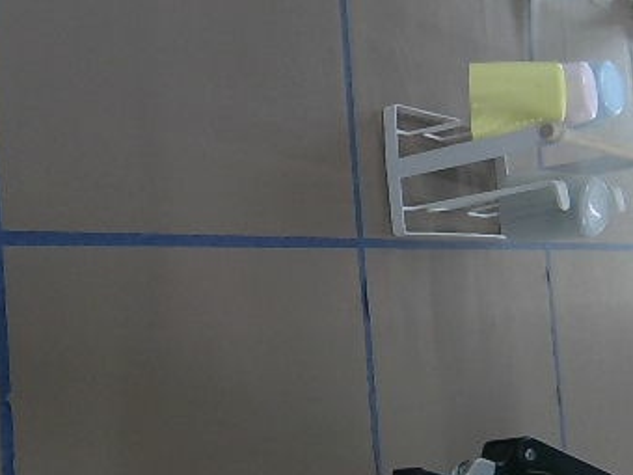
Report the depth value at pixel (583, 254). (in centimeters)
124

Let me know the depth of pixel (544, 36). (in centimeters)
122

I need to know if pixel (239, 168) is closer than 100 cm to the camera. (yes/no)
Yes

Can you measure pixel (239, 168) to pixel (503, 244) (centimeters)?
45

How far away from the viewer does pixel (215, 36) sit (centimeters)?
72

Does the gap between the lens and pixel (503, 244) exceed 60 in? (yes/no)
No

